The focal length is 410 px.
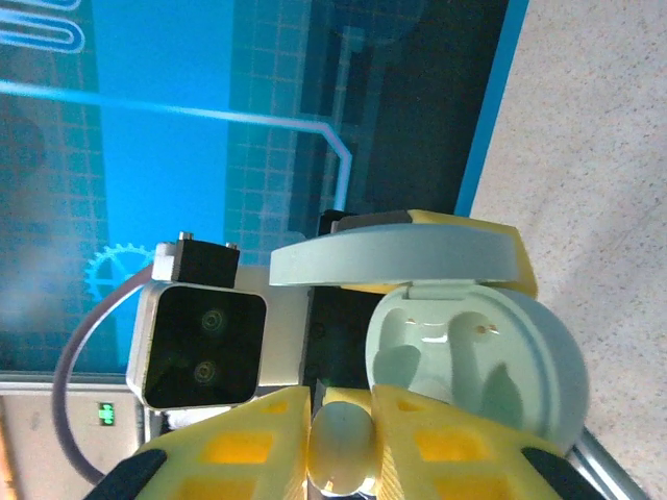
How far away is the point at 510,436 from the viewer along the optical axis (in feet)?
0.21

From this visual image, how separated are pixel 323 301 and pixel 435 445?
3.70 inches

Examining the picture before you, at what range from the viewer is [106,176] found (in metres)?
0.66

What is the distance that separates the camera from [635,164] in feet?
1.24

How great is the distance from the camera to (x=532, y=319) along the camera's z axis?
7.5cm

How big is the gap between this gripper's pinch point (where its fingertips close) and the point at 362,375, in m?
0.07

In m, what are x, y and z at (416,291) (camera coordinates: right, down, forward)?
(0.020, 0.009, 0.103)

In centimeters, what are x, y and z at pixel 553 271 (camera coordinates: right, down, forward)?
(25.5, 2.0, 47.3)

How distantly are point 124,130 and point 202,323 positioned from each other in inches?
23.92

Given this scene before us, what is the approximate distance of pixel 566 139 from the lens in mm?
470

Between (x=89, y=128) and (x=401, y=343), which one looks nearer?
(x=401, y=343)

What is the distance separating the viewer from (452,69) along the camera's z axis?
66.2 cm

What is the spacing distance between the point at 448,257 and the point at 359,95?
64.9 cm

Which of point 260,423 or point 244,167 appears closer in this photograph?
point 260,423

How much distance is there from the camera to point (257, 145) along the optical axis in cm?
67.0

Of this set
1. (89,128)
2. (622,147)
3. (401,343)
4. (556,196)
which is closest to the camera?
(401,343)

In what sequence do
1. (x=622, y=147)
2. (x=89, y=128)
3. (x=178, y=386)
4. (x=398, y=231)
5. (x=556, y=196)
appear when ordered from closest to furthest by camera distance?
1. (x=398, y=231)
2. (x=178, y=386)
3. (x=622, y=147)
4. (x=556, y=196)
5. (x=89, y=128)

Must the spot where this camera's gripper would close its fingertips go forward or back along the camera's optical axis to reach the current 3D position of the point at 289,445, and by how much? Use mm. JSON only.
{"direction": "back", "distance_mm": 28}

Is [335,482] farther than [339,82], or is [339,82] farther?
[339,82]

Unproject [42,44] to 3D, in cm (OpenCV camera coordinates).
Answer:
(-41.5, -29.8, 57.2)

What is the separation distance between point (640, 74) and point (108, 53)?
2.176 ft

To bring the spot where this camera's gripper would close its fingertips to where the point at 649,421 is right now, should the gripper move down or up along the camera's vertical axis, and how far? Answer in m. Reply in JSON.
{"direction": "down", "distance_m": 0.108}

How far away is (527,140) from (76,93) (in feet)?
2.14

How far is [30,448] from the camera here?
9.674ft

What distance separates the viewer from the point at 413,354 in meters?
0.10

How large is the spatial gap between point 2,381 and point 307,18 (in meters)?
0.84

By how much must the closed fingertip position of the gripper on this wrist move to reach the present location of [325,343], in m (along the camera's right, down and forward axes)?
(-0.005, 0.000, 0.067)
